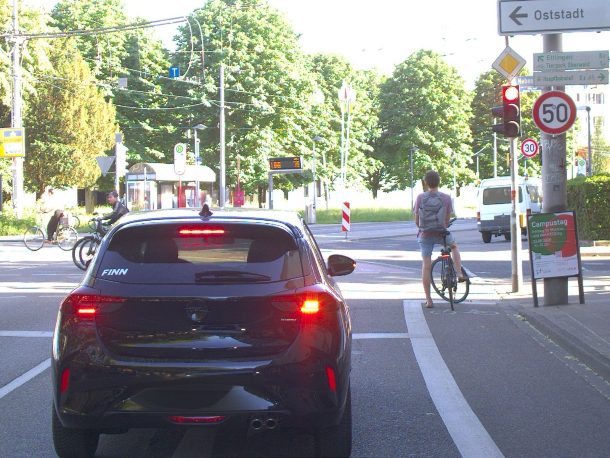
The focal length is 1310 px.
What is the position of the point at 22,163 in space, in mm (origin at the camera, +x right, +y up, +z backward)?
(-13302, 3053, -61371)

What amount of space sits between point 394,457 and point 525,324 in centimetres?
826

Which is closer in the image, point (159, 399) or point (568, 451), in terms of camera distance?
point (159, 399)

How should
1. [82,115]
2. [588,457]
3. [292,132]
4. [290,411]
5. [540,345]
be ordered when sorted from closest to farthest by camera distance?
[290,411]
[588,457]
[540,345]
[82,115]
[292,132]

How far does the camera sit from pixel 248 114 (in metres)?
76.9

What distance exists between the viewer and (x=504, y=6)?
1750cm

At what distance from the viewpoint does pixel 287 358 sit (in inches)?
272

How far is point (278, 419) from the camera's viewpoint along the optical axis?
693 centimetres

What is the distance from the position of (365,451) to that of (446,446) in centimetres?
53

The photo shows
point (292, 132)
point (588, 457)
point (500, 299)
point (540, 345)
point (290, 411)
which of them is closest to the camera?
point (290, 411)

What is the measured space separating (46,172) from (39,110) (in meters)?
3.54

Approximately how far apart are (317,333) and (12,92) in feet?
178

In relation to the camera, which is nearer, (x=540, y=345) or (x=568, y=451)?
(x=568, y=451)

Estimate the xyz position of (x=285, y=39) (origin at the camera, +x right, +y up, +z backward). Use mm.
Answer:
(-1136, 11000, -76193)

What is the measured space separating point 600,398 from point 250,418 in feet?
13.1

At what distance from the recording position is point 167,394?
696 centimetres

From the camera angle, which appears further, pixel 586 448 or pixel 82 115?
pixel 82 115

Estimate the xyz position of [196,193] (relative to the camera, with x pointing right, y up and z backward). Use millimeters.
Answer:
(-5271, 1723, -63420)

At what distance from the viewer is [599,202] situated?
36.8 meters

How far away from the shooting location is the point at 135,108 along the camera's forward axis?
75686mm

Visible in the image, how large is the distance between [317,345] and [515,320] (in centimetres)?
965

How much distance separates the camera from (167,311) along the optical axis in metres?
6.95

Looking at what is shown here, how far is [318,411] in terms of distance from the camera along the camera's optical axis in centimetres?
694
